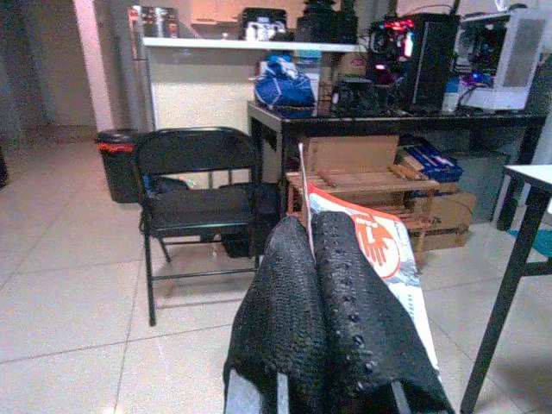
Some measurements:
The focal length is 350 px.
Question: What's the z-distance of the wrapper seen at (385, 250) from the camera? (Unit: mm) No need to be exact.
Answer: The distance from the camera to the wrapper seen at (385, 250) comes out to 120 mm.

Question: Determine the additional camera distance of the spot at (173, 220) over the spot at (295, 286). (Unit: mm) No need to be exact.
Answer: The depth offset of the spot at (173, 220) relative to the spot at (295, 286) is 1023 mm.

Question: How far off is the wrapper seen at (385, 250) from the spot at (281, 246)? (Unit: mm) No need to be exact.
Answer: The distance from the spot at (281, 246) to the wrapper seen at (385, 250) is 54 mm.

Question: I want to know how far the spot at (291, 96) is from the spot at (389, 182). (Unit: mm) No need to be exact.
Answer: Going straight from the spot at (291, 96) to the spot at (389, 182) covers 601 mm.

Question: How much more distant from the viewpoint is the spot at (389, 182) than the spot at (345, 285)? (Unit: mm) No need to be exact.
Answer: Relative to the spot at (345, 285), the spot at (389, 182) is further back by 1213 mm.

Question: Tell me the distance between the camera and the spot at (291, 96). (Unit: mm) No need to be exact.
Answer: Along the camera's viewing axis, the spot at (291, 96) is 1558 mm out.

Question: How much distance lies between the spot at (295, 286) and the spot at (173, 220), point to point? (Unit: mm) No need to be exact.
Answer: The actual distance between the spot at (295, 286) and the spot at (173, 220) is close to 1075 mm.

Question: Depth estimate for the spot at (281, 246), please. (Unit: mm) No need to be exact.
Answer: Measured from the camera, the spot at (281, 246) is 80 mm away.

